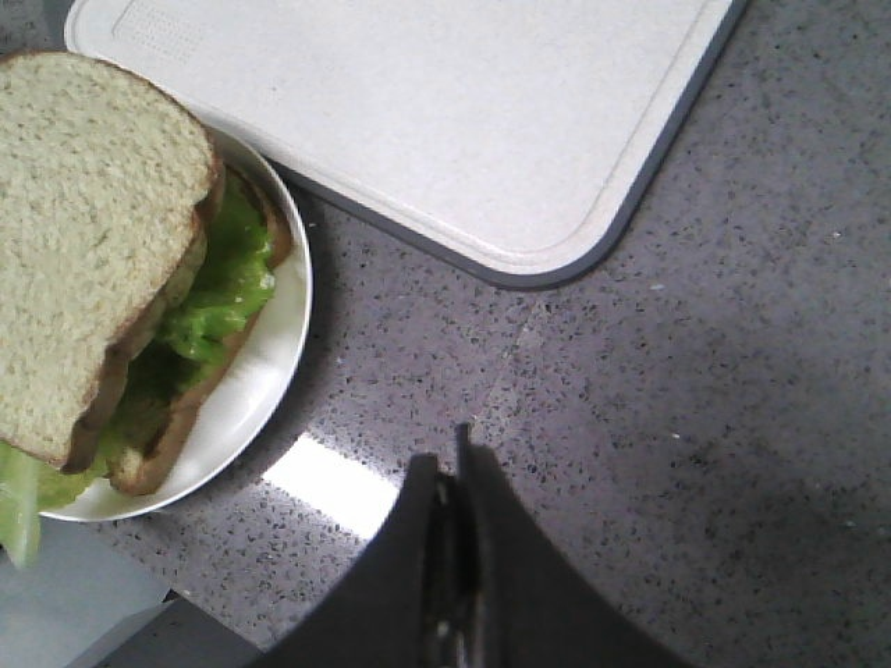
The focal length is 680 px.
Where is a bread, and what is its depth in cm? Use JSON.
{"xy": [109, 170], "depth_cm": 26.5}
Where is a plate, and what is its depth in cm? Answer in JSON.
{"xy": [245, 397], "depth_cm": 29.8}
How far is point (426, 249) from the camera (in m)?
0.298
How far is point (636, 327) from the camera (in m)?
0.280
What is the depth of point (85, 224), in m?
0.260
